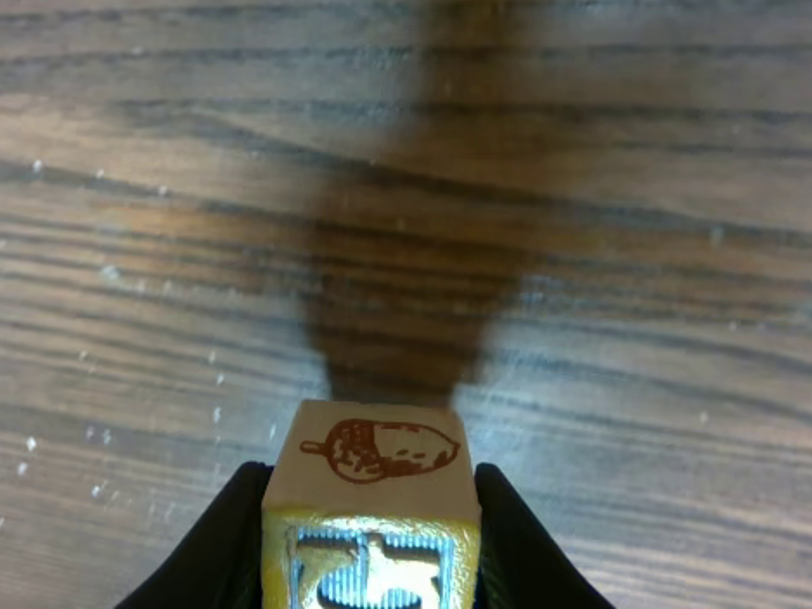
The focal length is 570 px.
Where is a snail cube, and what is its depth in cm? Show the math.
Pixel: (371, 506)
Edge pixels: (264, 505), (478, 505)
Span in the image = 478 - 264 = 214 px
True span ≈ 2.9 cm
Distance from the camera = focal length * true span / span in the image = 570 * 2.9 / 214 = 7.7 cm
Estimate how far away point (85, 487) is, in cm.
14.5
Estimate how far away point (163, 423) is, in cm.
12.9
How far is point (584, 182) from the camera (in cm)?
8.8
